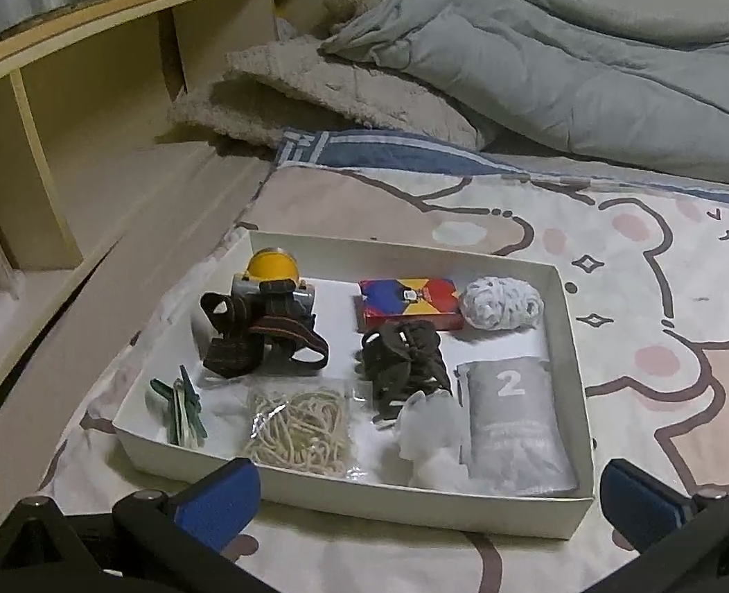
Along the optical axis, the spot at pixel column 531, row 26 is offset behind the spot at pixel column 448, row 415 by 50.1 cm.
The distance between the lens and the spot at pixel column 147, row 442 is 30.6 cm.
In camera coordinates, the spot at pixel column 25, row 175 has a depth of 47.9 cm.
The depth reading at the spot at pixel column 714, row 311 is 45.7 cm.
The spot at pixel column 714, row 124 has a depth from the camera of 70.8 cm.
